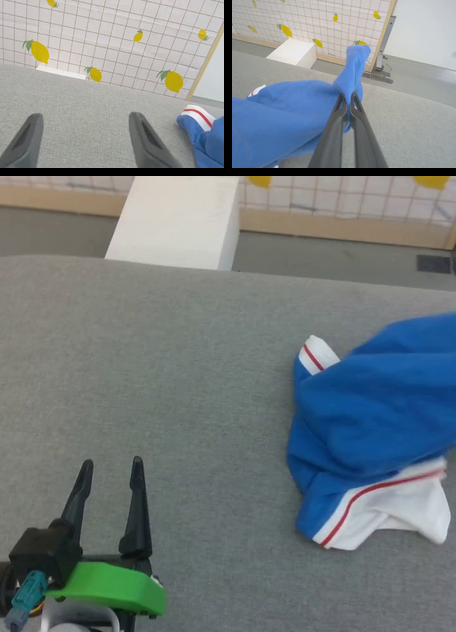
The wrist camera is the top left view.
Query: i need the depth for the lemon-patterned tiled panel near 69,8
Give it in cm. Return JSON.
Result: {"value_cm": 86.7}
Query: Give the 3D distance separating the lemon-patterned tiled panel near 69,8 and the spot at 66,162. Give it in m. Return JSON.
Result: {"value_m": 0.746}
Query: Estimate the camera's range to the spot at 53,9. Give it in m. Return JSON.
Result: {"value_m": 0.867}
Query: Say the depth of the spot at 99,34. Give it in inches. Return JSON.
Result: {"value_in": 36.0}
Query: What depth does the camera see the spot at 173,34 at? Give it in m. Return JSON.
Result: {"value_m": 0.920}
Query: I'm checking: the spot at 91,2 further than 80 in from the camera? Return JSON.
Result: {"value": false}
